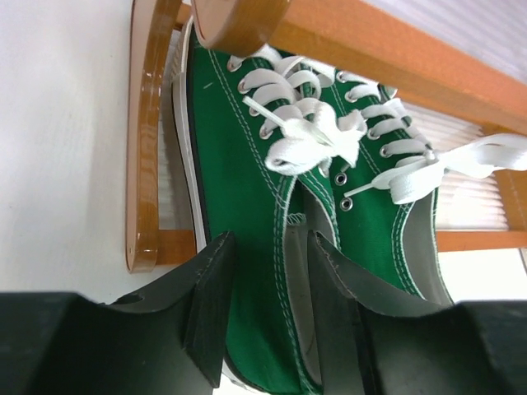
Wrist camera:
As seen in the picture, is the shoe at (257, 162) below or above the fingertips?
above

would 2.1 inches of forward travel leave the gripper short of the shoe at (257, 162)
no

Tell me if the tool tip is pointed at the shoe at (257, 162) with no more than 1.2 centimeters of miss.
no

